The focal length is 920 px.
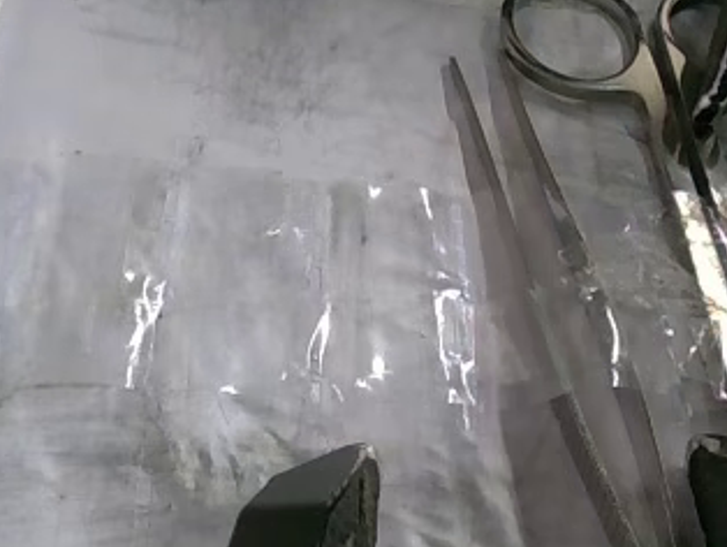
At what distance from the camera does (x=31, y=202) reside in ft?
0.411

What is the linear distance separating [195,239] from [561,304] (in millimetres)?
48

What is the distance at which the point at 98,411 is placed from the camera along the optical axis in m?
0.107

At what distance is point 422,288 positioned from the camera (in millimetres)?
116

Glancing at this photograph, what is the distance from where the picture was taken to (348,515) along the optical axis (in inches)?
3.20

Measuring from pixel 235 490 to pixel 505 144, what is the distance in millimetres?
62

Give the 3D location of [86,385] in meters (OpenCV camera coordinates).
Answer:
(-0.032, 0.013, 0.109)

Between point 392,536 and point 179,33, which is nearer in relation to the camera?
point 392,536

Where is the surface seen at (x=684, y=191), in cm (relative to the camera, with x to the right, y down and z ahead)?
(4.5, -1.1, 12.5)

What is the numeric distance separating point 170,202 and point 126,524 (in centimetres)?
4.5

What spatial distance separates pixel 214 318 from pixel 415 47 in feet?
0.183

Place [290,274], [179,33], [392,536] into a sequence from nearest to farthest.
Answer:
[392,536] < [290,274] < [179,33]

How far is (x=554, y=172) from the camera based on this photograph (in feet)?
0.417

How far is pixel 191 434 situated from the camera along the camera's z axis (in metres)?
0.105

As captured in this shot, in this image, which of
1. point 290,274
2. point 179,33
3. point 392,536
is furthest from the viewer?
point 179,33

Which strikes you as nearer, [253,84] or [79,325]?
[79,325]

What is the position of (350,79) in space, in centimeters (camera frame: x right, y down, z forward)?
(-0.1, -2.8, 13.8)

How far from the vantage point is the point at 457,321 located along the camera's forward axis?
0.113m

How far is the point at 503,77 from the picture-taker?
0.139 metres

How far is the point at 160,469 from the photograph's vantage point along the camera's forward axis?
10.2cm

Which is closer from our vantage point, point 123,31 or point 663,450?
point 663,450

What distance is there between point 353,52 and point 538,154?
33 millimetres
